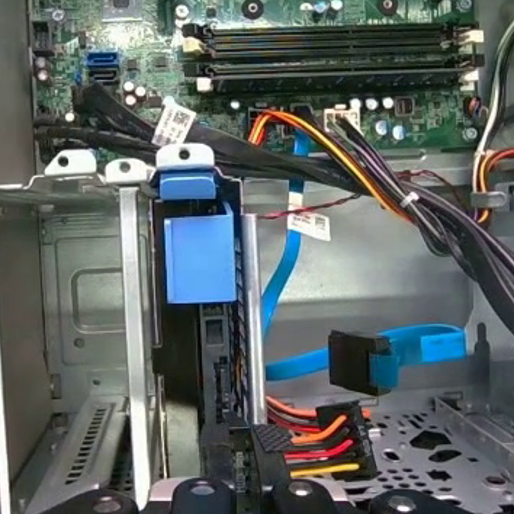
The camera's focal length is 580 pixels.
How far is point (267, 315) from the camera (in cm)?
26.4
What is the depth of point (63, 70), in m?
0.310
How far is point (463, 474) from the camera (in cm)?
25.4
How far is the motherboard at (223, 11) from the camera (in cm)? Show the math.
True size ≈ 24.4 cm
Edge pixels: (31, 11), (472, 11)
Size in pixels = 472 - 31 = 441 px
Distance from the camera = focal length * true size / size in pixels = 580 * 24.4 / 441 = 32.1 cm
